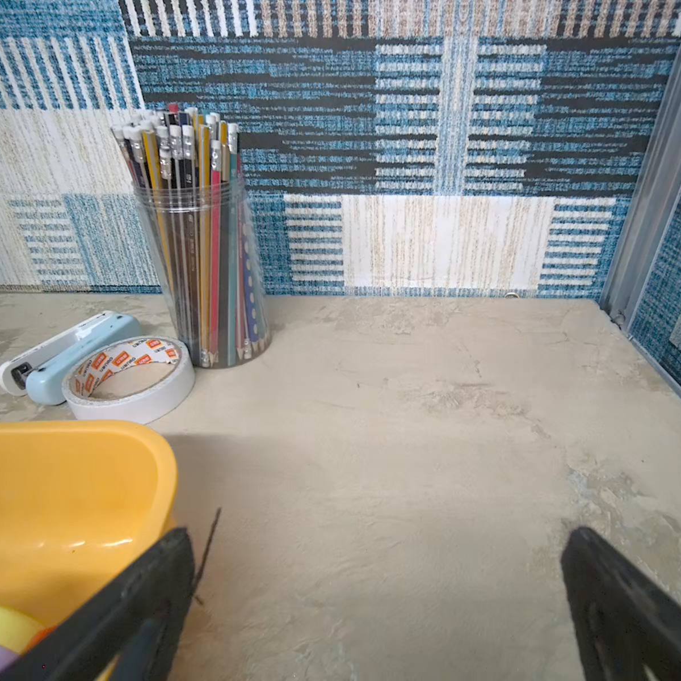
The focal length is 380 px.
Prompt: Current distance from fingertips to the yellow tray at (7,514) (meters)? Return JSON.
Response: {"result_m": 0.244}

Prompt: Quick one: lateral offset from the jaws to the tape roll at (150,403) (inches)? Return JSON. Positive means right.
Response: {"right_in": -7.0}

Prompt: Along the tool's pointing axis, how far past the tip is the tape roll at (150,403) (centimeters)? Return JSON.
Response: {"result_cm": 17.8}

